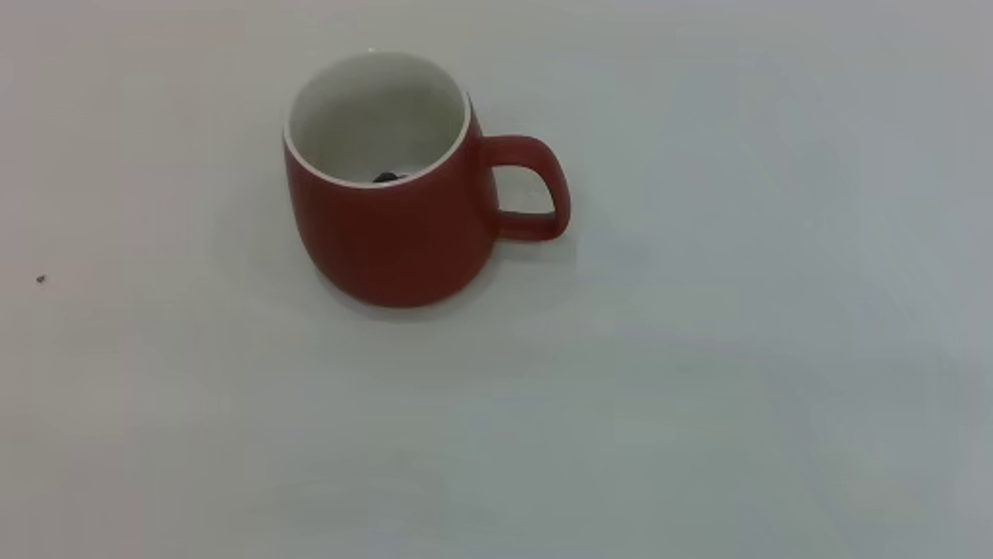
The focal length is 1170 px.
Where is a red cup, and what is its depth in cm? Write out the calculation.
Pixel: (385, 204)
Edge pixels: (351, 58), (472, 279)
Apparent size = √((472 - 351)² + (279 - 58)²) = 252 px
Physical size ≈ 11.1 cm
Distance from the camera = focal length × physical size / apparent size = 1170 × 11.1 / 252 = 51.5 cm
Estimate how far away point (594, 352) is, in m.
0.546
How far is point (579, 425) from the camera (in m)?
0.526
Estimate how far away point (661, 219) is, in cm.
58.5
